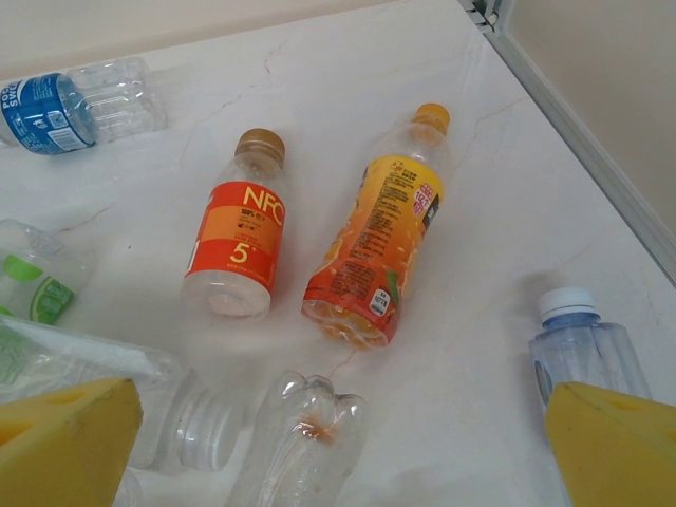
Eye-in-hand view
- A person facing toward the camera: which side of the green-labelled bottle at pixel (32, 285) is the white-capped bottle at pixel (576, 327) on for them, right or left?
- Left.
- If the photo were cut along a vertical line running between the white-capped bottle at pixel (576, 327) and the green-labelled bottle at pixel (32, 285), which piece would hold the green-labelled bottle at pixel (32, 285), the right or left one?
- Left.
